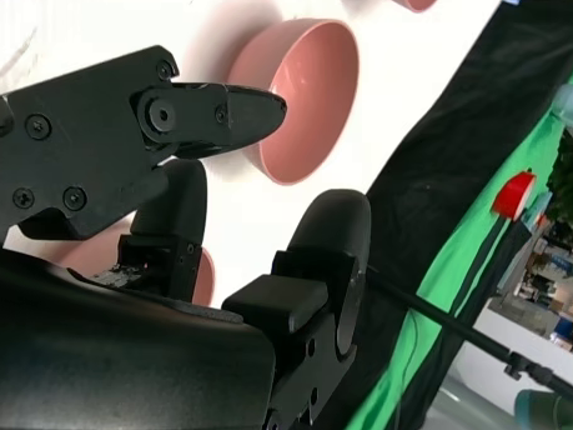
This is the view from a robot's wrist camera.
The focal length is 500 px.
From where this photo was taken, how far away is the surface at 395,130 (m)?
0.651
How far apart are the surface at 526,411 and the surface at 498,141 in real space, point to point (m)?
0.755
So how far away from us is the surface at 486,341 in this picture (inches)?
30.4
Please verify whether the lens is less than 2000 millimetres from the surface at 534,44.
Yes
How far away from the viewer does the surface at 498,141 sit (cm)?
89.9
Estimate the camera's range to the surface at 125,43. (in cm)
27.0
